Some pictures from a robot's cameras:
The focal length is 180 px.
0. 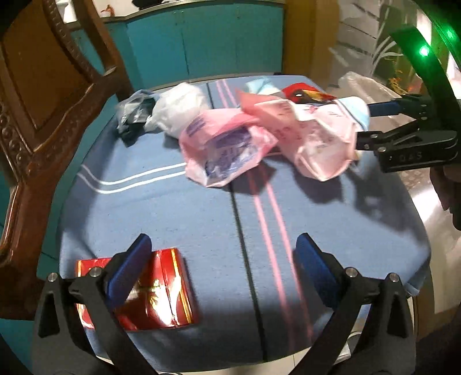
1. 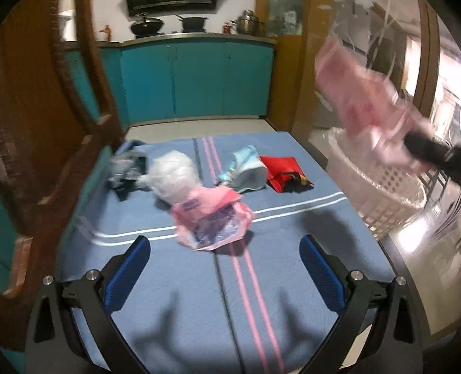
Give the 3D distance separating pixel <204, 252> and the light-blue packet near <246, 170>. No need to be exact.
That's roughly 12 centimetres.
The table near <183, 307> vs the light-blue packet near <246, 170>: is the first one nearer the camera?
Yes.
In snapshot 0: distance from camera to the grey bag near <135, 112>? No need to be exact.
I'd estimate 21 centimetres.
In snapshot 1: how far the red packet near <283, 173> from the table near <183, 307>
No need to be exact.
It's about 22 centimetres.
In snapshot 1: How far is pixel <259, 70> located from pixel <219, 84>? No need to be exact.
Around 38 centimetres, point to point.
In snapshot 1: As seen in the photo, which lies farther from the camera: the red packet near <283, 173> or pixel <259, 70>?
My answer is pixel <259, 70>.
